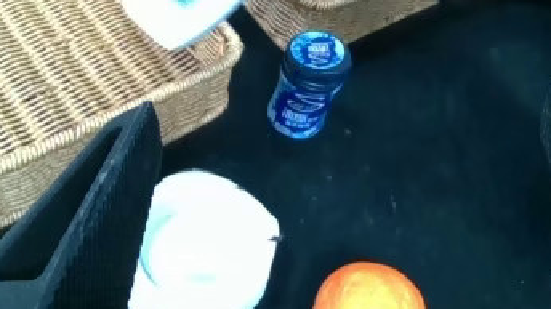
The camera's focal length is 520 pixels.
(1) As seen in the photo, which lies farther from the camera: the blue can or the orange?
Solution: Farther: the blue can
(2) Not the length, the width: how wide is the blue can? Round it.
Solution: 4 centimeters wide.
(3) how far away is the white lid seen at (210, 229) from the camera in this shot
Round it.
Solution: I'd say 35 centimeters.
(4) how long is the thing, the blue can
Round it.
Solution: Maybe 9 centimeters.
